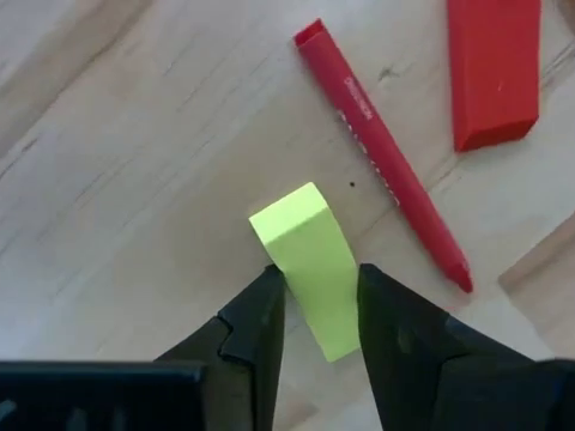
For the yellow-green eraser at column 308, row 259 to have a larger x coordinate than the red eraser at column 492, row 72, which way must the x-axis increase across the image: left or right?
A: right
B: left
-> B
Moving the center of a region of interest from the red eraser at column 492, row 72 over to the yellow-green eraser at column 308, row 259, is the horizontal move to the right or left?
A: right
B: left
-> B
